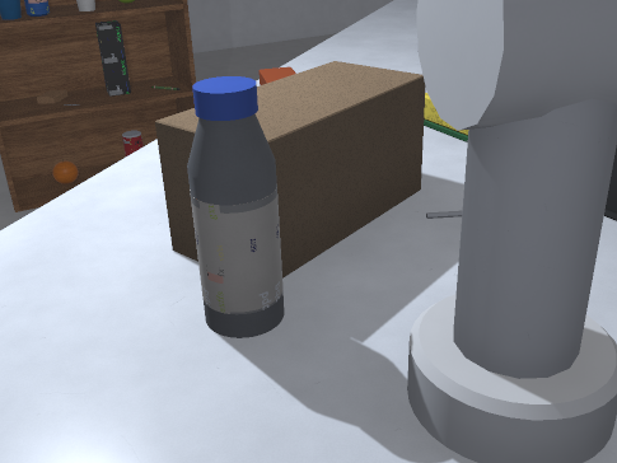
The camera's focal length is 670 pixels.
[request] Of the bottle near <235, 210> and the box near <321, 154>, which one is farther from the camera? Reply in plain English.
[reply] The box sits farther back.
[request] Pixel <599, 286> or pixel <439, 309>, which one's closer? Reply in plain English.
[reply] The nearer one is pixel <439, 309>.
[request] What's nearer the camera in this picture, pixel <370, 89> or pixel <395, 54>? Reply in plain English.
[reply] The closer one is pixel <370, 89>.
